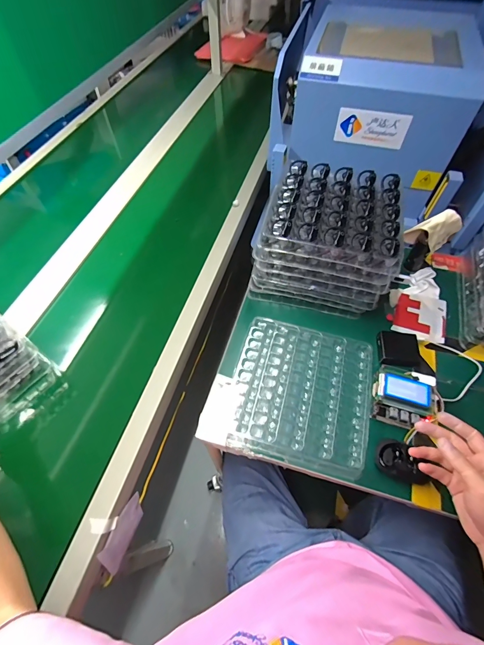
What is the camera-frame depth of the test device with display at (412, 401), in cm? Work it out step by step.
Opposite edges: (372, 405), (443, 405)
True size parallel to the image plane ≈ 13.1 cm
Apparent size = 443 - 372 = 71 px
Focal length ≈ 320 px
Distance from the camera = focal length · true size / apparent size = 320 · 13.1 / 71 = 59.0 cm
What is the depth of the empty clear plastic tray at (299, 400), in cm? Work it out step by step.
Opposite edges: (233, 379), (370, 413)
True size parallel to the image plane ≈ 27.4 cm
Apparent size = √((370 - 233)² + (413 - 379)²) = 141 px
Distance from the camera = focal length · true size / apparent size = 320 · 27.4 / 141 = 62.2 cm
